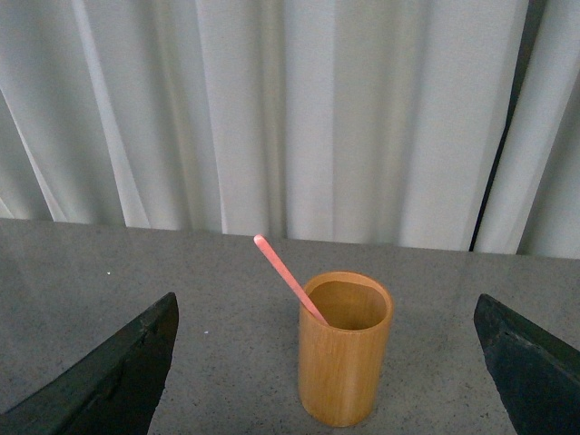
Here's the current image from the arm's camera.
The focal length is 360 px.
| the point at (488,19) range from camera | 43.4 cm |
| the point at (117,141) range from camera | 58.5 cm |
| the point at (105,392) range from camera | 6.8 cm |
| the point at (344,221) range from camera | 61.4 cm |
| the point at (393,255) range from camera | 59.5 cm |
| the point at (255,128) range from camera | 55.9 cm |
